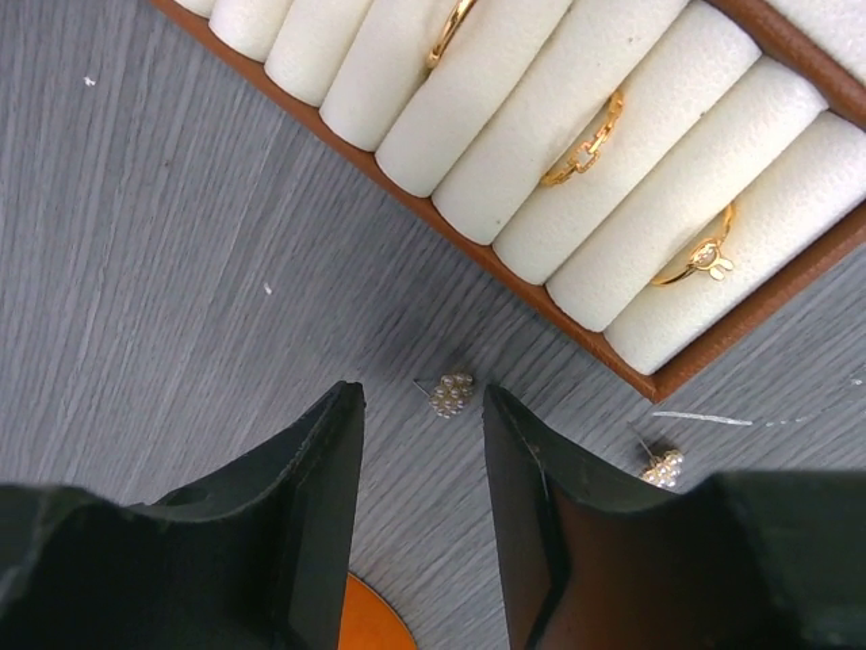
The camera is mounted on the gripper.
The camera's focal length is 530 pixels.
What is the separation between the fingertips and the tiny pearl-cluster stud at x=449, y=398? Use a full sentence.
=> Measured from the fingertips, the tiny pearl-cluster stud at x=449, y=398 is 11 mm away.
